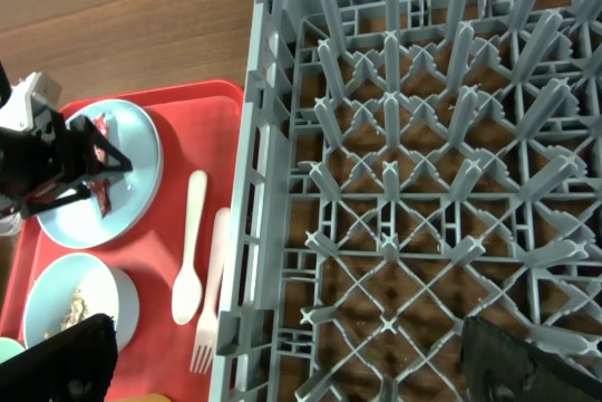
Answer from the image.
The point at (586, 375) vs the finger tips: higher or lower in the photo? lower
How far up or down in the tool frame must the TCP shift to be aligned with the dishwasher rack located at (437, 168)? down: 1.4 inches
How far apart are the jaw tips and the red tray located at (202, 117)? about 14.2 inches
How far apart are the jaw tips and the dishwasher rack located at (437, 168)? about 10.6 inches
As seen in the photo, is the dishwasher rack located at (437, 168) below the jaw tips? no
